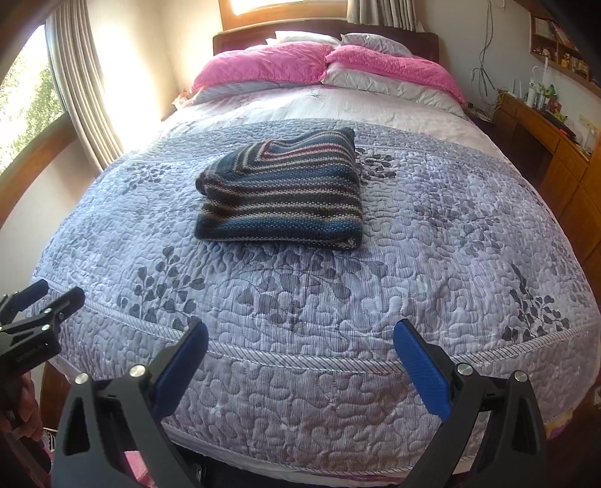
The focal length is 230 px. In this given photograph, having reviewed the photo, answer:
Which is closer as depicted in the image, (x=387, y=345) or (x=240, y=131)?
(x=387, y=345)

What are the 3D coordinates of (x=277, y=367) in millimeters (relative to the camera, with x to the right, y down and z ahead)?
(-27, 128, 239)

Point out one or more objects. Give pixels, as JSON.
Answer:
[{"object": "wooden headboard", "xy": [325, 26]}]

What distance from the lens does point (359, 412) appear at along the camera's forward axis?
20.8 cm

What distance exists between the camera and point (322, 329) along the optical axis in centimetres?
26.1

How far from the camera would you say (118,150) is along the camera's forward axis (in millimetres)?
1035

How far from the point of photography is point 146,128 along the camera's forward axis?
1.395m

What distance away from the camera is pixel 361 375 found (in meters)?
0.229

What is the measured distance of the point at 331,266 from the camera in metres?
0.311

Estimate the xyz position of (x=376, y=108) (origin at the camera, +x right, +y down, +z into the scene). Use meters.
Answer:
(0.291, -0.562, 0.713)

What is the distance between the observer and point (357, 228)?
294 mm

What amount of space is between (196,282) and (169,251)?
0.329 feet

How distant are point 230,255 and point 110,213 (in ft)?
1.363

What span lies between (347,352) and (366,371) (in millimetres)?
33

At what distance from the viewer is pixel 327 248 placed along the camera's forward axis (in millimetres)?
332

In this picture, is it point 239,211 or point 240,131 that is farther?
point 240,131

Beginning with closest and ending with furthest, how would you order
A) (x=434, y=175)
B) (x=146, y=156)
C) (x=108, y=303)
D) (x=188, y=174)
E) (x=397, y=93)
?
1. (x=108, y=303)
2. (x=434, y=175)
3. (x=188, y=174)
4. (x=146, y=156)
5. (x=397, y=93)

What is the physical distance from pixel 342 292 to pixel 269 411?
0.170 meters
